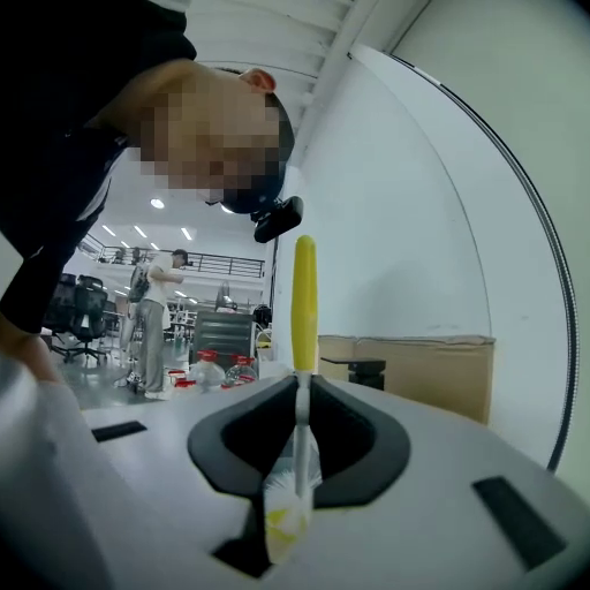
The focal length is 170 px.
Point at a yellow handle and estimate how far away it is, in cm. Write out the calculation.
Position in the image: (303, 279)
Edges: (304, 235), (304, 370)
Size in the image = 370 - 235 = 135 px
Actual size ~ 8.9 cm
Depth = focal length * actual size / size in the image = 170 * 8.9 / 135 = 11.2 cm
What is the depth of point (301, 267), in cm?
11.1
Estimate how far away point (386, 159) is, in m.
0.405
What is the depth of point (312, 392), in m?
0.099
